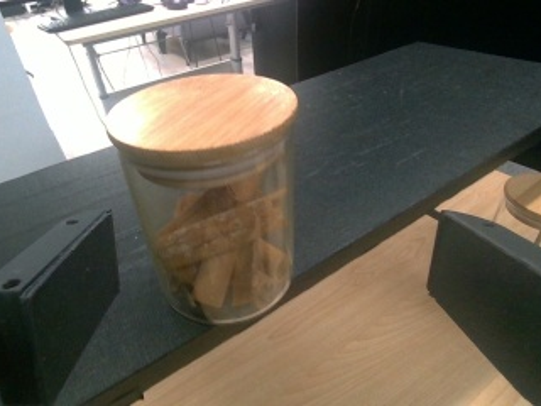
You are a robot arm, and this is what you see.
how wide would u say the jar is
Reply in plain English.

To grasp the jar, the gripper must open about 5.7 centimeters.

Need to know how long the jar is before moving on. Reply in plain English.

The physical length of the jar comes to roughly 10.0 centimeters.

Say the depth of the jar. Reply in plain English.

Along the camera's viewing axis, the jar is 11.6 centimeters out.

